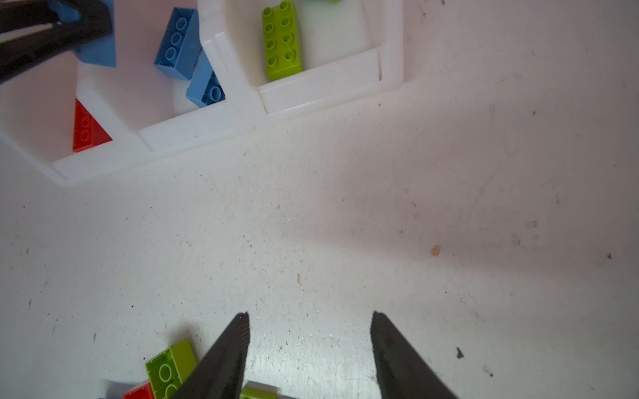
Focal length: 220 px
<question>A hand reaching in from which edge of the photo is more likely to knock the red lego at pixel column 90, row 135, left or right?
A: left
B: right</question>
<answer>A</answer>
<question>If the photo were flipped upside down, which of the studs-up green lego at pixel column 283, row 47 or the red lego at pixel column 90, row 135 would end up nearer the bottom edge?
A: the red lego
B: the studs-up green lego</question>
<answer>B</answer>
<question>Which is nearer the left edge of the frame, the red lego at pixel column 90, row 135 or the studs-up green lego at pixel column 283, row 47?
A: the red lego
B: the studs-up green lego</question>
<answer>A</answer>
